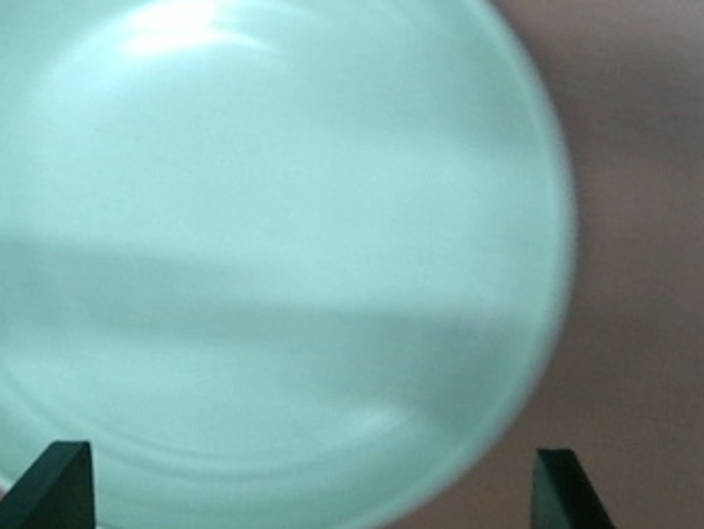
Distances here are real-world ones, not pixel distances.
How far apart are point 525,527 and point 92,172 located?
18.8 cm

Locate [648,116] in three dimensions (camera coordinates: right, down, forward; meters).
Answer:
(0.091, -0.045, 0.242)

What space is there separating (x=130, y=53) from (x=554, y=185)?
4.97 inches

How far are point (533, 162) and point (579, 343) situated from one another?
7.4 cm

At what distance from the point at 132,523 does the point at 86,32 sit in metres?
0.150

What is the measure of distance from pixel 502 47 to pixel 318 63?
0.055 metres

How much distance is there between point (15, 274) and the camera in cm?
24.9

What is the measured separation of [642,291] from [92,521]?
0.588ft

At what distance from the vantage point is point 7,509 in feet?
0.424

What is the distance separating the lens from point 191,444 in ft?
0.878

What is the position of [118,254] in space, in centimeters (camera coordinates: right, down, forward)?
(-7.2, -0.4, 25.0)

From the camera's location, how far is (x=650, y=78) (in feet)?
0.783

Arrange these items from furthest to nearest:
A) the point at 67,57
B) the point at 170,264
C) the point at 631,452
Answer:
1. the point at 631,452
2. the point at 170,264
3. the point at 67,57

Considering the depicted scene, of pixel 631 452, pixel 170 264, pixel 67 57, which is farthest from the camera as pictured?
pixel 631 452

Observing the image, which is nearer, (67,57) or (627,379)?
(67,57)

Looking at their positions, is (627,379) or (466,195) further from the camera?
(627,379)

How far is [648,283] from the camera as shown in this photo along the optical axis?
260 millimetres

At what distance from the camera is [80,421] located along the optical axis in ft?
0.861

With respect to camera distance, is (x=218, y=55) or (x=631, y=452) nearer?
(x=218, y=55)

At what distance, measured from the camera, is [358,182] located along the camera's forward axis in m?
0.243

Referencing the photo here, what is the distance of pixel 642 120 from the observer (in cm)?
24.3

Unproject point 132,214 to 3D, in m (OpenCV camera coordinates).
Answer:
(-0.066, -0.016, 0.246)

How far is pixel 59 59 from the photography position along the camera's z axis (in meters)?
0.229
